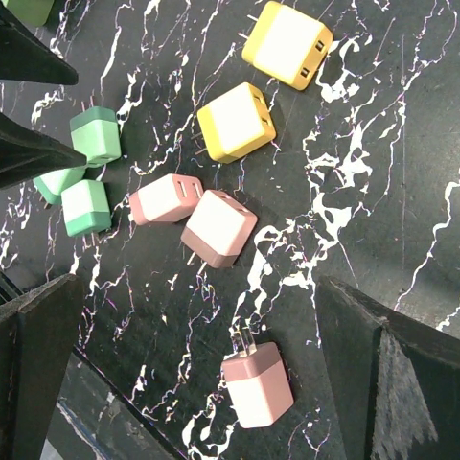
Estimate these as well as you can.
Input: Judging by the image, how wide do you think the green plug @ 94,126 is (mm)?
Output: 45 millimeters
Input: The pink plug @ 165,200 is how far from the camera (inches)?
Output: 12.1 inches
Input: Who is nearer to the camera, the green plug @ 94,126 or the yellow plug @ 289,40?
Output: the yellow plug
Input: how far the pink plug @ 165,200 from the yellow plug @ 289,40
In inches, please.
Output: 5.4 inches
